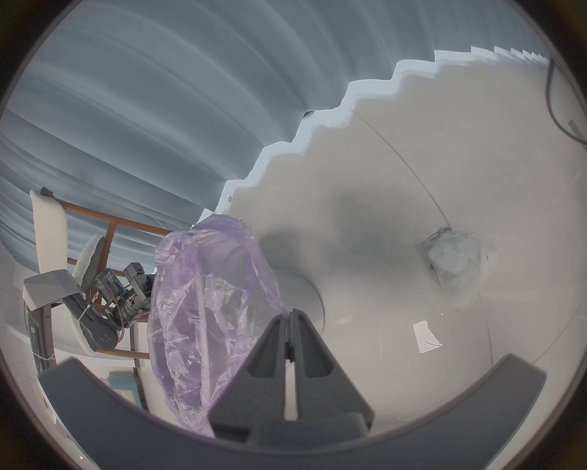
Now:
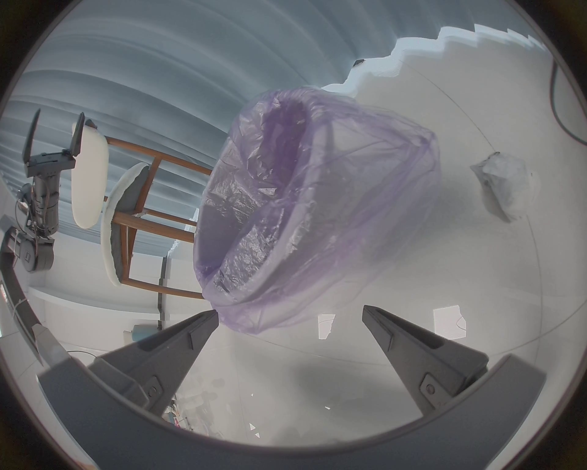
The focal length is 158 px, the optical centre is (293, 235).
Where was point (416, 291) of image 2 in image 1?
[359, 370]
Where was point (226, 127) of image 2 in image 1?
[178, 189]
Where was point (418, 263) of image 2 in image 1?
[359, 346]
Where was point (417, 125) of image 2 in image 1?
[361, 196]
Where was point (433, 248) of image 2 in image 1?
[373, 333]
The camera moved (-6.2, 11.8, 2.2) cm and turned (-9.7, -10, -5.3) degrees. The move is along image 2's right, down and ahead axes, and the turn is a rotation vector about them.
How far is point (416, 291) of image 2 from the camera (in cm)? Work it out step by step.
Match in image 1: (359, 370)
Lens distortion: too large to triangulate
Depth ≈ 20.0 cm
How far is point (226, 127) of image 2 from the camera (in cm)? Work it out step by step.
Match in image 1: (178, 189)
Lens distortion: too large to triangulate
Depth ≈ 50.4 cm
